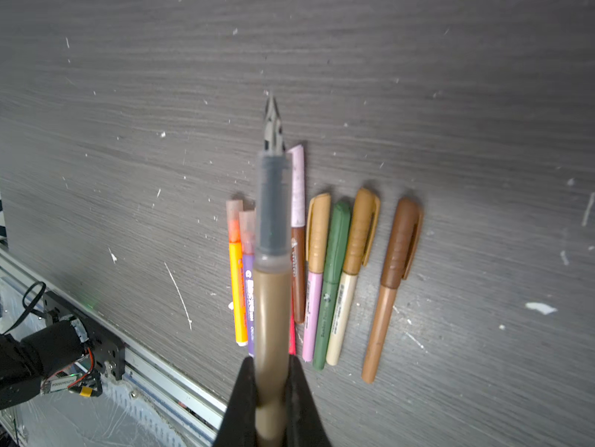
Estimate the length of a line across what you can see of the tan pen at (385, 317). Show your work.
Actual span ≈ 13.6 cm
Endpoints: (371, 382), (412, 201)
Span in pixels = √((412 − 371)² + (382 − 201)²) = 186 px
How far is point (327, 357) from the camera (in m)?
0.21
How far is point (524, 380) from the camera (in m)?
0.16
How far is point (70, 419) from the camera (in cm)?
49.0
